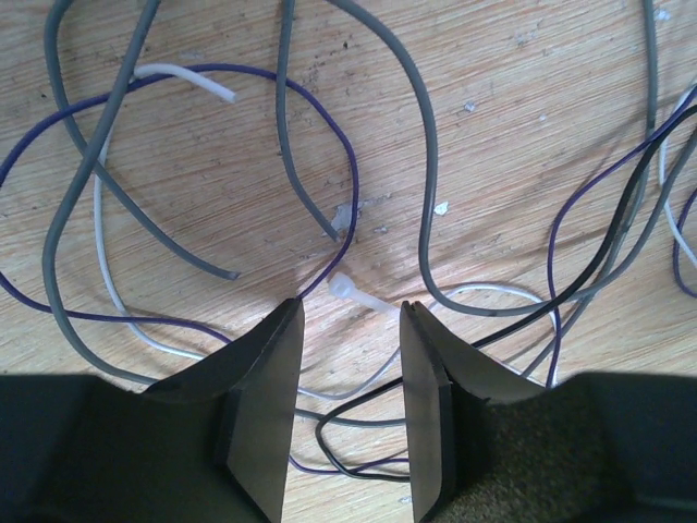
Measured from the camera, the spot at pixel (431, 451) is 7.6 cm away.
The vector from the spot at pixel (440, 477) to the spot at pixel (294, 56) has a length of 11.0 cm.
The spot at pixel (358, 161) sits 13.7 cm from the camera.
From the lens, the spot at pixel (440, 477) is about 6.8 cm away.
The spot at pixel (533, 72) lies at roughly 13.5 cm from the camera.
Seen from the camera, the spot at pixel (294, 56) lies at a depth of 11.9 cm.
Checking the spot at pixel (338, 246) against the spot at pixel (80, 99), the farther from the camera turns out to be the spot at pixel (338, 246).
